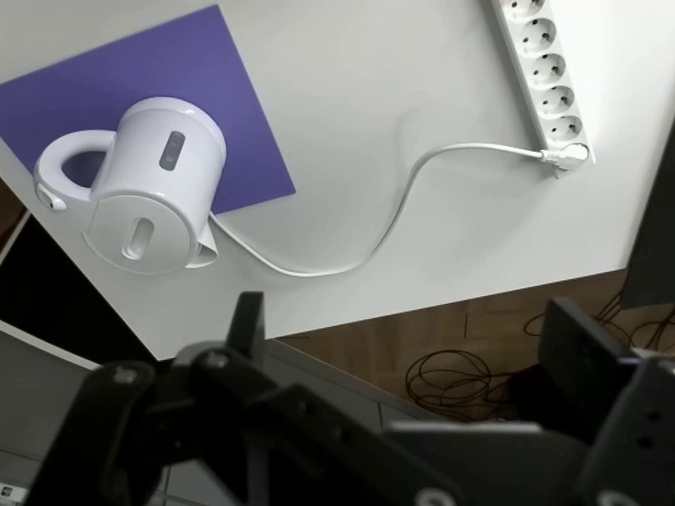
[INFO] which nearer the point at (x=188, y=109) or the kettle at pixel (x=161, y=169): the kettle at pixel (x=161, y=169)
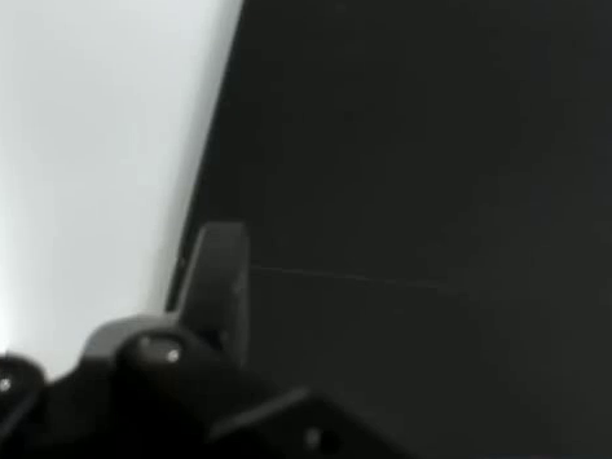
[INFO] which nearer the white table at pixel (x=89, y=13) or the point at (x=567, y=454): the white table at pixel (x=89, y=13)
